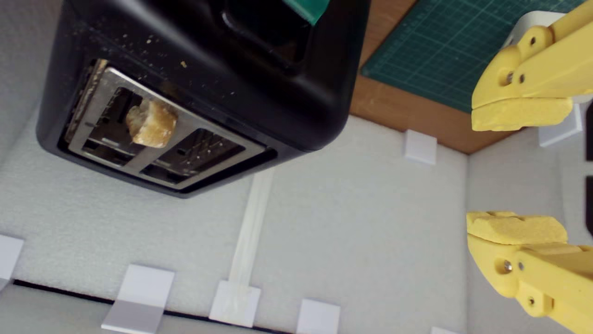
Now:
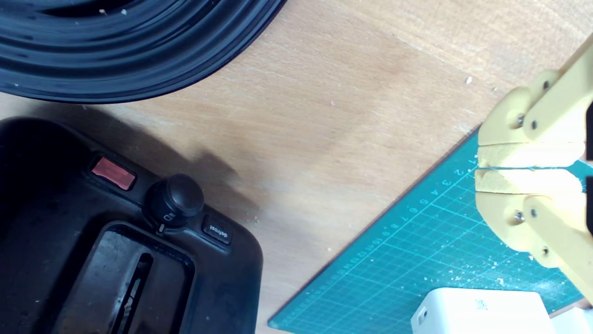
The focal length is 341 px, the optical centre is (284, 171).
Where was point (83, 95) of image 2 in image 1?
out of view
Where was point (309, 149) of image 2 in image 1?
out of view
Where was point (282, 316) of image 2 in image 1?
[375, 59]
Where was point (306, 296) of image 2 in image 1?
[401, 30]
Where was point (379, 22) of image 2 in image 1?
out of view
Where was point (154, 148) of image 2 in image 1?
out of view
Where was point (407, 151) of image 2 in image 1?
out of view
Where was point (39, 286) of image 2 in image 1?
out of view
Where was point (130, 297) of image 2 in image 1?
out of view
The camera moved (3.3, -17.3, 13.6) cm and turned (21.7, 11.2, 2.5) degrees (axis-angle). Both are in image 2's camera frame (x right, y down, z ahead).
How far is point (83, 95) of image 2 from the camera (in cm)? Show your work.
Match in image 1: out of view, so can't triangulate
Estimated depth ≈ 25.2 cm
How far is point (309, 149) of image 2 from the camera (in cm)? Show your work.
Match in image 1: out of view, so can't triangulate
Estimated depth ≈ 29.1 cm
